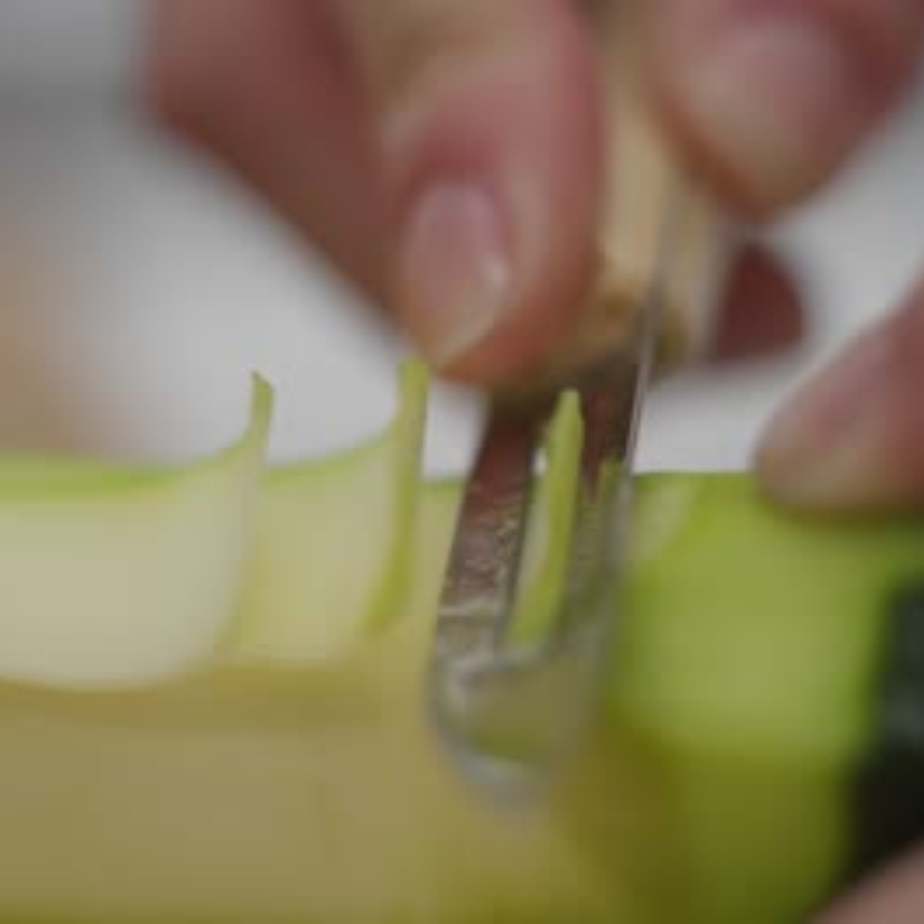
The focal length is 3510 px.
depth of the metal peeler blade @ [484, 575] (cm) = 30
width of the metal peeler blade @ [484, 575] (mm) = 14
